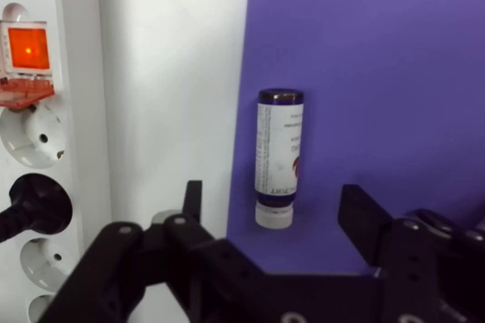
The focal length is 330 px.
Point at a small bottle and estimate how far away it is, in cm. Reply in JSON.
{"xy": [278, 151], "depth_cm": 18.6}
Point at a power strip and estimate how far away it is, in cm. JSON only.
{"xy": [84, 110], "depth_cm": 18.8}
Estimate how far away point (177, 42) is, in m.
0.195
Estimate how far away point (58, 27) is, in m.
0.163
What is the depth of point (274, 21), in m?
0.182
